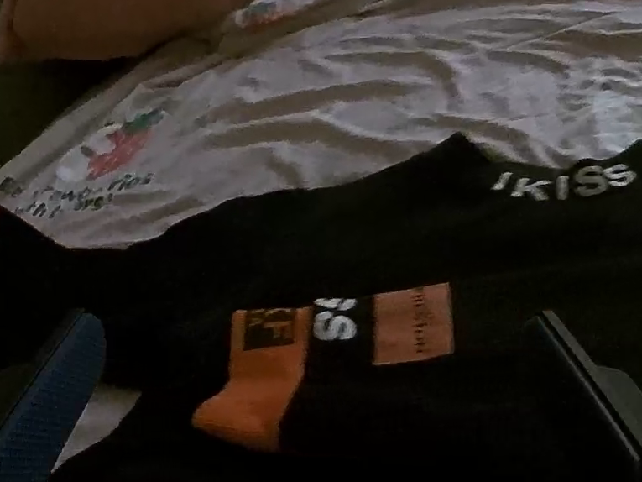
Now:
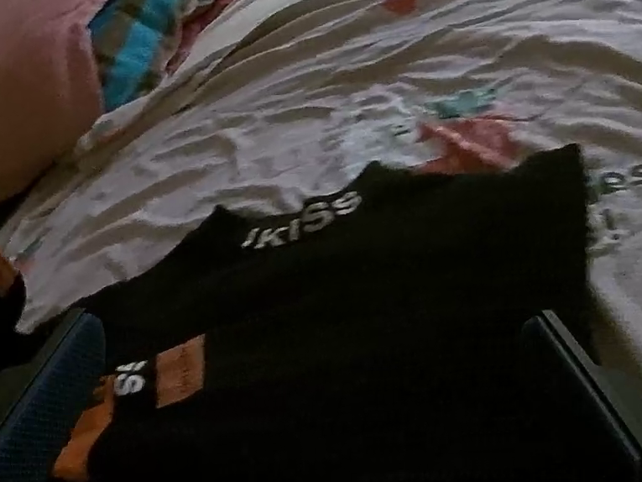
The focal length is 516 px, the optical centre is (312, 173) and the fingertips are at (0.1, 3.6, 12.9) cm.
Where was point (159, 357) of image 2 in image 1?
[377, 299]
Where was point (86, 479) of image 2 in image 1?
[269, 445]
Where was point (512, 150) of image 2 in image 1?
out of view
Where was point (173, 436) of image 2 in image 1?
[403, 405]
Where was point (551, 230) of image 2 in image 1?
out of view
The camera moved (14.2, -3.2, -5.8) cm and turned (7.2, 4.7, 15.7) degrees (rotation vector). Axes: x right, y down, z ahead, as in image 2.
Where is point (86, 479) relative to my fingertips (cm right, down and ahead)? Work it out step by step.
Same point in image 1: (269, 445)
Lens distortion: too large to triangulate
Depth by eye ~ 25.7 cm
Right of the camera ~ -14.1 cm
Down from the camera ~ 19.0 cm
Offset = (right, down, depth) - fingertips = (-14.1, 19.0, 25.7) - (0.1, 3.6, 12.9) = (-14.2, 15.4, 12.8) cm
Is that point where the fingertips would close? no
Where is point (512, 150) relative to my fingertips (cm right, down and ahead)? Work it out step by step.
Same point in image 1: out of view, so can't triangulate
Depth by eye ~ 31.2 cm
Right of the camera ~ 12.8 cm
Down from the camera ~ -1.5 cm
Offset = (right, down, depth) - fingertips = (12.8, -1.5, 31.2) - (0.1, 3.6, 12.9) = (12.7, -5.1, 18.3) cm
Is that point where the fingertips would close? no
